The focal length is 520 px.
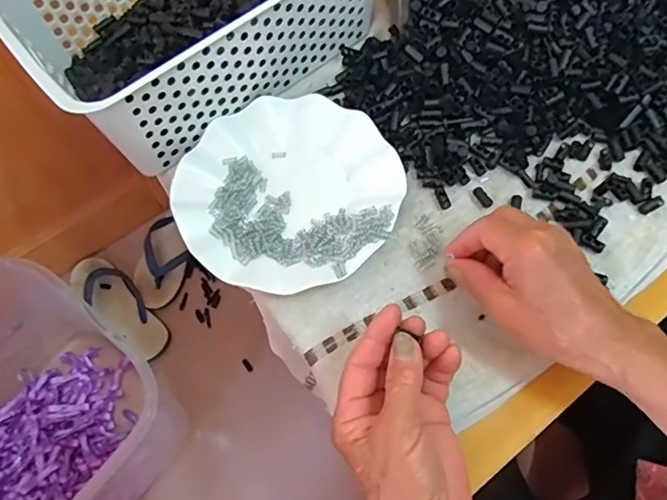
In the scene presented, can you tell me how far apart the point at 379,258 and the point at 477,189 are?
4.06 inches

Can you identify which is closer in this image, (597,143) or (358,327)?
(358,327)

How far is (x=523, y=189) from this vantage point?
17.41 inches

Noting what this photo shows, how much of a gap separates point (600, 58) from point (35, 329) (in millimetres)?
907

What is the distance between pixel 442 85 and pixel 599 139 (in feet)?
0.472

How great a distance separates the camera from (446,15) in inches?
17.86

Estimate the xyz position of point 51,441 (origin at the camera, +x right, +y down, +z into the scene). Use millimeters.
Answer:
(-432, 293, 804)

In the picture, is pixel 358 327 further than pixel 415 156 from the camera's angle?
No

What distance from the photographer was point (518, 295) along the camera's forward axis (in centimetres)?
33.7

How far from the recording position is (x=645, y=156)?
0.445 metres

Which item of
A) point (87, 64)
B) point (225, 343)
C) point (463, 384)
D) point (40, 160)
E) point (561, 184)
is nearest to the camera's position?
point (463, 384)

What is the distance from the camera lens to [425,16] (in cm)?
45.6

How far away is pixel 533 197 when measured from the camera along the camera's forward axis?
440mm

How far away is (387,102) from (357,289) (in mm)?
171

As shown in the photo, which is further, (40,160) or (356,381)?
(40,160)

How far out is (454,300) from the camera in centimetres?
40.6

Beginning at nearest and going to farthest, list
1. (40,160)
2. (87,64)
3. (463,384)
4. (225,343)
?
1. (463,384)
2. (87,64)
3. (40,160)
4. (225,343)

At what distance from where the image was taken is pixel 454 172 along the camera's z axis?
0.445 m

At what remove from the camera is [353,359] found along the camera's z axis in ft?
1.124

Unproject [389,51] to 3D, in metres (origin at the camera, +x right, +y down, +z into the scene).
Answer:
(0.050, -0.179, 0.473)

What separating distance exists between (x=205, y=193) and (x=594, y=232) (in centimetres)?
31.9

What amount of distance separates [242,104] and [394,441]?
0.318 meters

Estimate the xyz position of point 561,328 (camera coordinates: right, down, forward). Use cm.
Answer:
(13.8, 4.8, 31.9)
